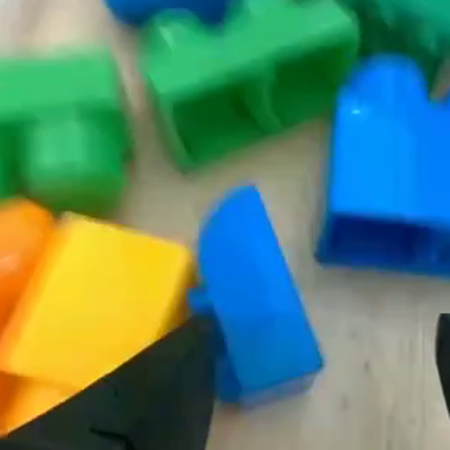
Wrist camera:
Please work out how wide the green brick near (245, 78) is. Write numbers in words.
forty millimetres
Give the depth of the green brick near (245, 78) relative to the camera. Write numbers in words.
one hundred forty-seven millimetres
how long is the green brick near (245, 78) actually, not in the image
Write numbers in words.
sixty-two millimetres
